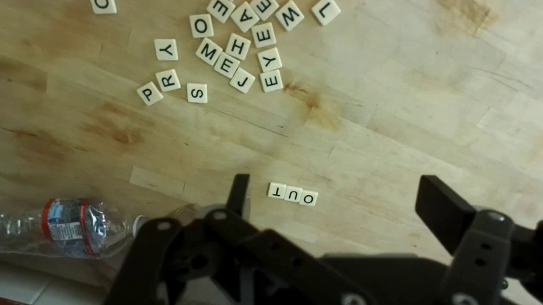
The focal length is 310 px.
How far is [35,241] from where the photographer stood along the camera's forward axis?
0.33 meters

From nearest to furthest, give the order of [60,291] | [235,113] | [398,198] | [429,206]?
[429,206] → [235,113] → [398,198] → [60,291]

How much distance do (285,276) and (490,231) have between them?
0.07m

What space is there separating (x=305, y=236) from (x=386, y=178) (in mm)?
122

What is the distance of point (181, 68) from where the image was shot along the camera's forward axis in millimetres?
295

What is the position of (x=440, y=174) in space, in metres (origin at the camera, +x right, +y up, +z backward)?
(0.188, -0.023, -0.350)

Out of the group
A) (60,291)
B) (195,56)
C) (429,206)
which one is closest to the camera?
(429,206)

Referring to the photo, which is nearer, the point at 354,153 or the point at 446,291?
the point at 446,291

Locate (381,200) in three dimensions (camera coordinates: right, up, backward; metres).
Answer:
(0.126, -0.055, -0.366)

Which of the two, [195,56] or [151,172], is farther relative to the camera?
[151,172]

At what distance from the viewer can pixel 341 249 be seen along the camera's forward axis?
0.40m

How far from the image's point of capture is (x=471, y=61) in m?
0.29

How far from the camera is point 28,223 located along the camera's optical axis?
0.32 meters

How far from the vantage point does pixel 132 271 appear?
0.09 meters

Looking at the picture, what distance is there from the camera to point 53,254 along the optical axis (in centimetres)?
34.5

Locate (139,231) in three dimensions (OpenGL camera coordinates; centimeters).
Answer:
(-4.5, -2.6, -10.5)

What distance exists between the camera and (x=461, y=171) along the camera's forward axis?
348mm

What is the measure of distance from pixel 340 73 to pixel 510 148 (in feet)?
0.68

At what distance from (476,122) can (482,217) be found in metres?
0.25

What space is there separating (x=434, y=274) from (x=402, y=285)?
0.01 m

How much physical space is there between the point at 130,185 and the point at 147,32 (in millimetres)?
171

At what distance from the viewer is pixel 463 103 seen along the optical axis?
12.30 inches

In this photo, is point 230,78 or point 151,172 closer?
point 230,78
